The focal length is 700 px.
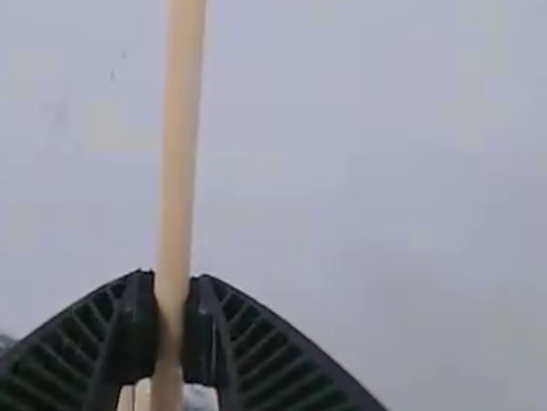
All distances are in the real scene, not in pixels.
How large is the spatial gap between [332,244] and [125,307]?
0.202 meters

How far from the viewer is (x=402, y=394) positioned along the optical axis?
357 mm

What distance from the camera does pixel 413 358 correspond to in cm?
34.0

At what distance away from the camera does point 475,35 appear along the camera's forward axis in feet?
0.812

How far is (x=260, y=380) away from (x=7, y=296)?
0.321 meters

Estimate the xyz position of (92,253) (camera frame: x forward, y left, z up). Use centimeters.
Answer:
(35.3, 9.1, -2.5)

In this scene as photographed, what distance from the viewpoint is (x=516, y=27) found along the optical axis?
24.3 centimetres

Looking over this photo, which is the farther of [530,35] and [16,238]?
[16,238]

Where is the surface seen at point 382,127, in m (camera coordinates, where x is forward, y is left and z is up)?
(0.275, -0.042, 0.030)

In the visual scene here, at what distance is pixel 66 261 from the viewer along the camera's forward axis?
1.185ft

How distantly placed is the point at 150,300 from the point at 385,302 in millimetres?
214

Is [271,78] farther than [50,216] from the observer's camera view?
No

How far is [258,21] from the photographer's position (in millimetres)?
261

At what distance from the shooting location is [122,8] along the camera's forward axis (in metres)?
0.270

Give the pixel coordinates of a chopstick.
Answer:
(186,11)

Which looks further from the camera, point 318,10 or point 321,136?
point 321,136

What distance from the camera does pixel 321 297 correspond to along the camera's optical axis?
332 millimetres

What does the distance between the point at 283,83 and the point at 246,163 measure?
4.2 cm
